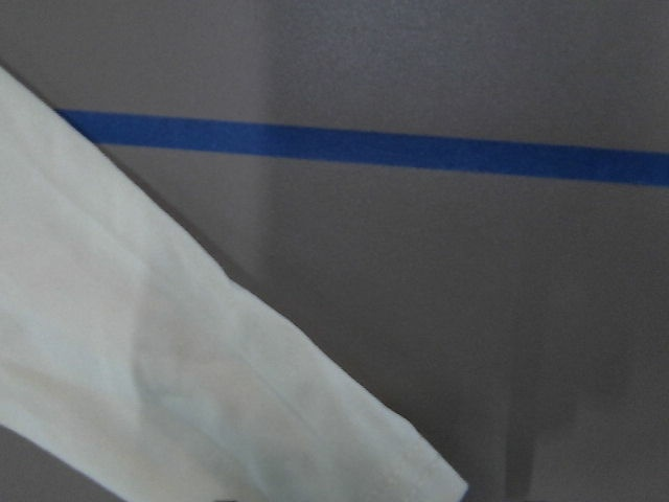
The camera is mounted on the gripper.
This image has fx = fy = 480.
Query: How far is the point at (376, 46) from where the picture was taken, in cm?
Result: 14.9cm
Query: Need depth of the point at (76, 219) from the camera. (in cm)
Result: 15.2cm
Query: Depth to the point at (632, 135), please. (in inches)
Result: 5.8in
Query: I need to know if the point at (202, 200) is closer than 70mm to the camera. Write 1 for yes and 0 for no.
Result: 0
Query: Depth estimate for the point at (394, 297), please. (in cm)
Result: 15.4cm
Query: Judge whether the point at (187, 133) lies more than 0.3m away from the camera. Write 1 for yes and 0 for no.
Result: 0
